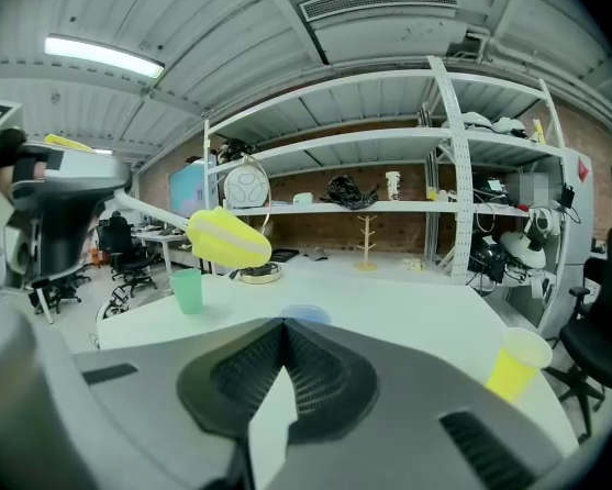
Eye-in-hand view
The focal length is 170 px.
depth at the point at [208, 179] (meters) = 1.44
3D dist the point at [347, 260] to the point at [296, 245] (meters) = 0.79
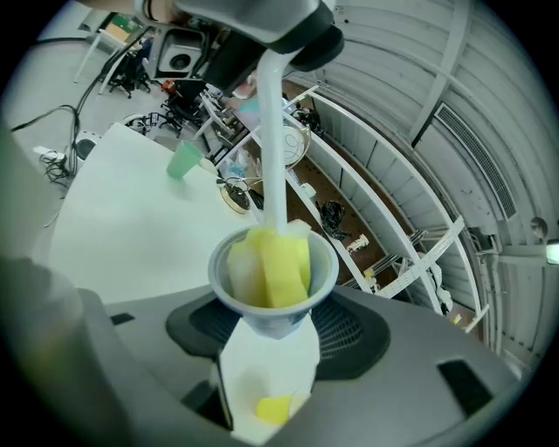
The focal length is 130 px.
depth at the point at [244, 140] (meters) = 1.44
3D dist the point at [226, 112] to the point at [244, 140] (meters) = 1.71
